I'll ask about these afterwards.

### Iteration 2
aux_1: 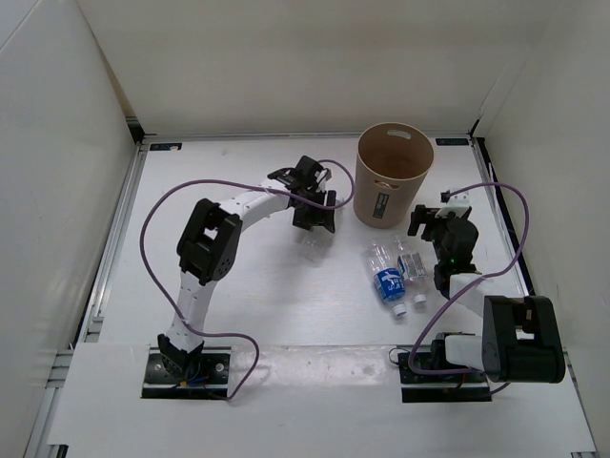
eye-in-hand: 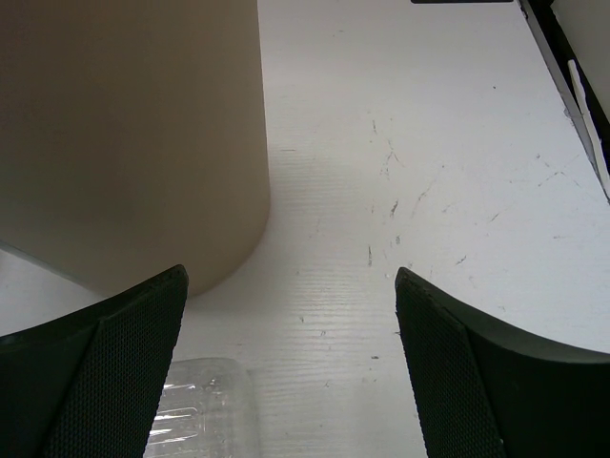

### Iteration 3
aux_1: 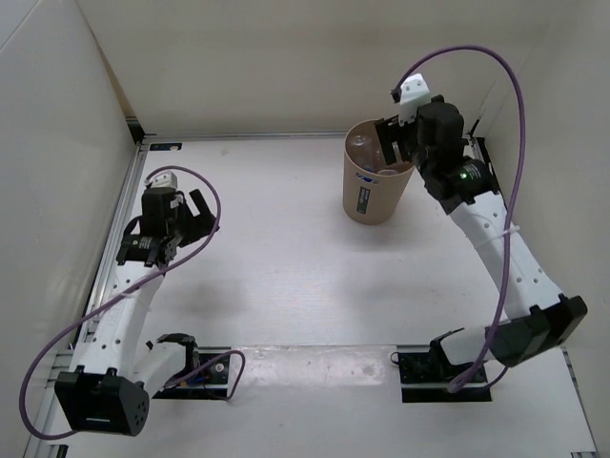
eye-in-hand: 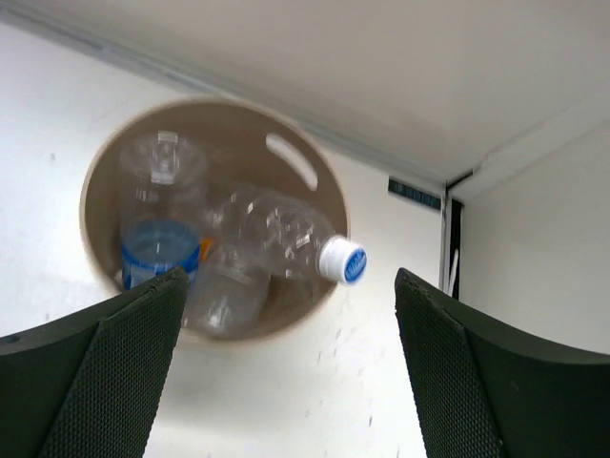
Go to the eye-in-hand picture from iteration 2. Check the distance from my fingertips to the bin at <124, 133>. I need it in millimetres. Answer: About 77 mm.
